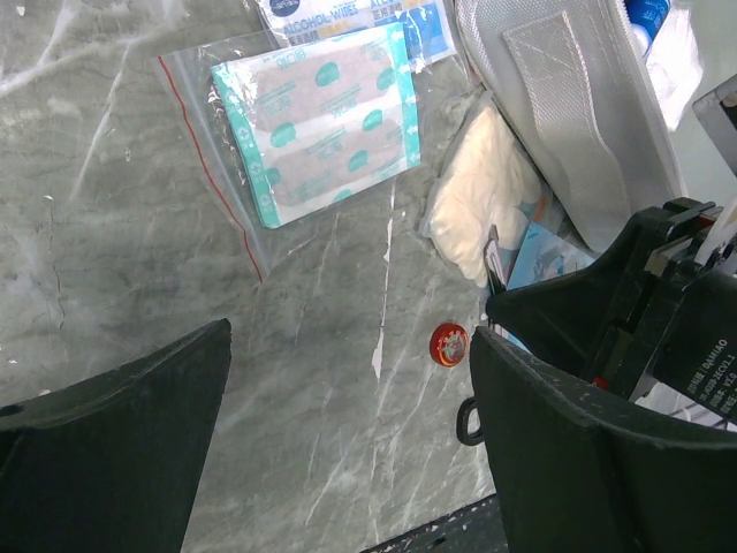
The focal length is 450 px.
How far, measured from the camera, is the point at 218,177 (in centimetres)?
18.1

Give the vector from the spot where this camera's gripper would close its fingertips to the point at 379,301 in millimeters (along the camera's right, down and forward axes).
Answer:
(13, -6, 91)

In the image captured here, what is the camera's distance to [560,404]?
82 mm

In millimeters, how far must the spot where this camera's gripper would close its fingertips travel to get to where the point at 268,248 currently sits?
69

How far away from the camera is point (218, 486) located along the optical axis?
0.657ft

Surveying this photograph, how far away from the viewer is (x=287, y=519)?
224mm

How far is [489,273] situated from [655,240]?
4.36 inches

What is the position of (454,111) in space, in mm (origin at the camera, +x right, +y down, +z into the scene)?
(49, -95, 253)

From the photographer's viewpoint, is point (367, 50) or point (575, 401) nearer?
point (575, 401)

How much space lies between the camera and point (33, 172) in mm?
147

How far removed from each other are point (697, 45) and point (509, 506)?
44.0cm

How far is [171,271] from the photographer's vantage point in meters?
0.177

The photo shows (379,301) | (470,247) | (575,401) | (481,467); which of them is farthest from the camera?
(481,467)

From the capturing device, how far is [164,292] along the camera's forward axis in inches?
6.94

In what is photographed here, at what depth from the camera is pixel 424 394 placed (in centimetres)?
27.0

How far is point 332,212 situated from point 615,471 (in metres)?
0.173

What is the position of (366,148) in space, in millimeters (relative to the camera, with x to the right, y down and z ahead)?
(0, -60, 206)

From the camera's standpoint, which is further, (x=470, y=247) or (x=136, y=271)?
(x=470, y=247)

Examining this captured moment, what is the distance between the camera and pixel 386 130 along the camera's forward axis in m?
0.209

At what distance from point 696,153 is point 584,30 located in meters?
0.255

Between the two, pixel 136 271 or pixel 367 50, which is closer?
pixel 136 271

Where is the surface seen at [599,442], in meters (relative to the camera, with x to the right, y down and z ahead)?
(0.034, 0.024, 0.066)

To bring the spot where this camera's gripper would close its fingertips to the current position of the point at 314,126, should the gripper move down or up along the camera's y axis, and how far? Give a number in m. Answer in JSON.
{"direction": "up", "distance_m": 0.082}

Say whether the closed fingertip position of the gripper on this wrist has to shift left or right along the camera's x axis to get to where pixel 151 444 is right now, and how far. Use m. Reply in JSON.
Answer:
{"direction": "left", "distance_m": 0.040}

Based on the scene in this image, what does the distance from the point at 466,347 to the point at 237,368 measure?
0.482 ft

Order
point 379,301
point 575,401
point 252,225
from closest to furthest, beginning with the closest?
point 575,401, point 252,225, point 379,301

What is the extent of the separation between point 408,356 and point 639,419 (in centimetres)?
18.7
